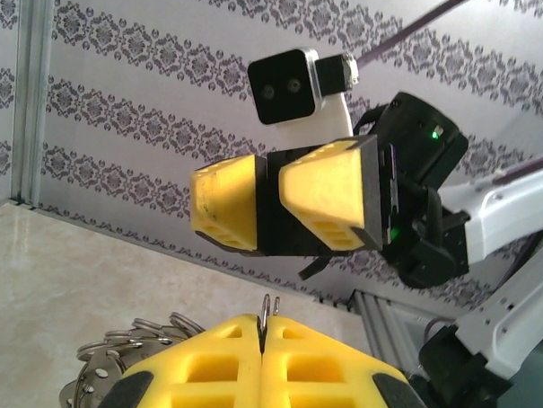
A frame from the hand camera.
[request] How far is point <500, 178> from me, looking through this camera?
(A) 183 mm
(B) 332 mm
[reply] (B) 332 mm
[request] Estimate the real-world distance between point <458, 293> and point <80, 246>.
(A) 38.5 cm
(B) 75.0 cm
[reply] (B) 75.0 cm
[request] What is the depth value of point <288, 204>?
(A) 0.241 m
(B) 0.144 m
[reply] (B) 0.144 m
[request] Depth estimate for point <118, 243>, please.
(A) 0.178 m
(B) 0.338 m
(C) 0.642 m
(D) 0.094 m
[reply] (C) 0.642 m
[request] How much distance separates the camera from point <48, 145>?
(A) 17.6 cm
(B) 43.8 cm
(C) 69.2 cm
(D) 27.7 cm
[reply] (C) 69.2 cm
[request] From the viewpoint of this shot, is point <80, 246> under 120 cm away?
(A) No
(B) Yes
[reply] (B) Yes
